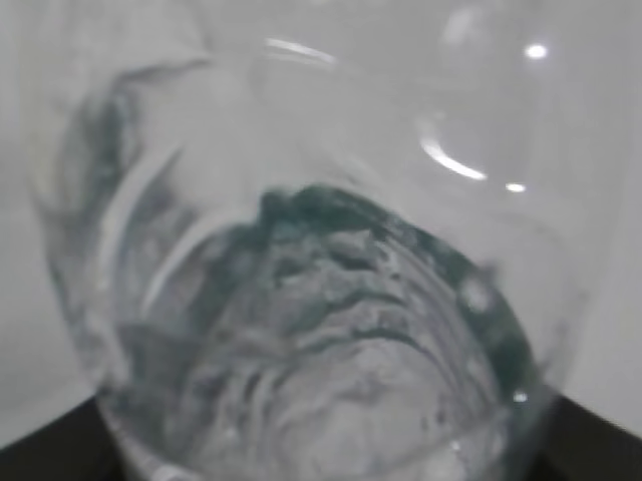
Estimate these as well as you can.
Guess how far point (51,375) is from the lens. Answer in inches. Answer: 9.3 inches.
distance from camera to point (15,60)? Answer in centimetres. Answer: 32.0 centimetres.
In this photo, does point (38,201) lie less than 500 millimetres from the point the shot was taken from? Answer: Yes.
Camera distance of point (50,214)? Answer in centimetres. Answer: 28.0 centimetres.
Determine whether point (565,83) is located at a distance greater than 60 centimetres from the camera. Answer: No.
